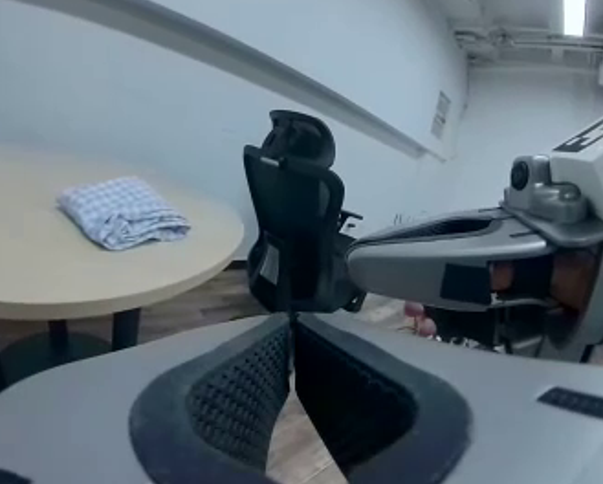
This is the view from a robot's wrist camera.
Input: Determine whether pixel <32, 186> is positioned at a distance of less than 1000 mm from the camera. (yes/no)
Output: Yes
Input: Which has the larger depth value, pixel <182, 173> or pixel <383, 222>? Tell me briefly.
Output: I think pixel <383, 222>.
Input: What's the straight distance from pixel <32, 186> over to pixel <343, 329> in mm? Tell me briefly.
Output: The distance is about 721 mm.
